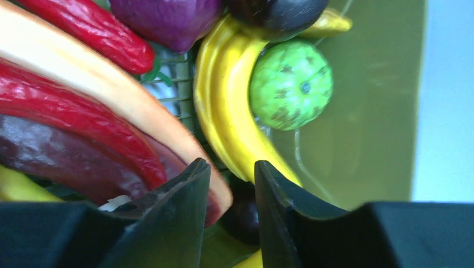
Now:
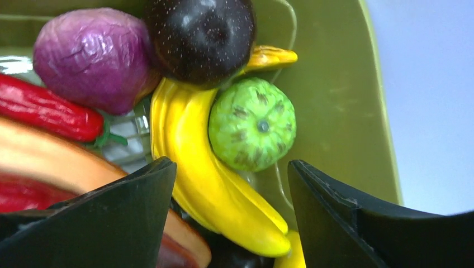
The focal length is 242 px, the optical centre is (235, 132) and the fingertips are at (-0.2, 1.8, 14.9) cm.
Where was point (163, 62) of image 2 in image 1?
[242, 3]
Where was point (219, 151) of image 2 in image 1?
[259, 106]
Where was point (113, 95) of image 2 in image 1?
[180, 31]
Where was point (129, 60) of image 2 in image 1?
out of view
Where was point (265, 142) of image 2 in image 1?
[304, 103]
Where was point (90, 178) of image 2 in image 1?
[142, 110]
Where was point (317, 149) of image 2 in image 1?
[343, 119]
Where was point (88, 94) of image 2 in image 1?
[158, 25]
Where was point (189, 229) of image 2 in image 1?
[218, 176]
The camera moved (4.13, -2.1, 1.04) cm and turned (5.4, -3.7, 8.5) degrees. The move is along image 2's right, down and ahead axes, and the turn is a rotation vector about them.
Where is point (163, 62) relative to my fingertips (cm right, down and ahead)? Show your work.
Same point in image 1: (242, 3)
Lens distortion: small
Without the rotation = (242, 3) rotated by (-5.4, 3.7, -8.5) degrees = (240, 30)
Shift in x = 240 - 163 = 77 px
Pixels from centre = 240 - 235 = 5 px
Depth = (focal length * move right - pixels from centre * move ahead) / shift = (242 * 4.13 - 5 * 1.04) / 77 = (999.46 - 5.2) / 77 = 994.26 / 77 = 12.9 cm
Right of the camera = (x - centre x) * depth / focal length = (163 - 235) * 12.9 / 242 = -3.8 cm
Down from the camera = (y - centre y) * depth / focal length = (62 - 132) * 12.9 / 242 = -3.7 cm
From the fingertips = (right, down, depth) - fingertips = (-3.8, -3.7, 12.9) - (-0.2, 1.8, 14.9) = (-3.6, -5.5, -2.0) cm
Between the fingers? no
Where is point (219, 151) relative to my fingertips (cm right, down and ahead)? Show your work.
Same point in image 1: (259, 106)
Lens distortion: small
Without the rotation = (259, 106) rotated by (-5.4, 3.7, -8.5) degrees = (272, 124)
Shift in x = 272 - 219 = 53 px
Pixels from centre = 272 - 235 = 37 px
Depth = (focal length * move right - pixels from centre * move ahead) / shift = (242 * 4.13 - 37 * 1.04) / 53 = (999.46 - 38.48) / 53 = 960.98 / 53 = 18.1 cm
Right of the camera = (x - centre x) * depth / focal length = (219 - 235) * 18.1 / 242 = -1.2 cm
Down from the camera = (y - centre y) * depth / focal length = (151 - 132) * 18.1 / 242 = 1.4 cm
From the fingertips = (right, down, depth) - fingertips = (-1.2, 1.4, 18.1) - (-0.2, 1.8, 14.9) = (-1.0, -0.4, 3.2) cm
Between the fingers? no
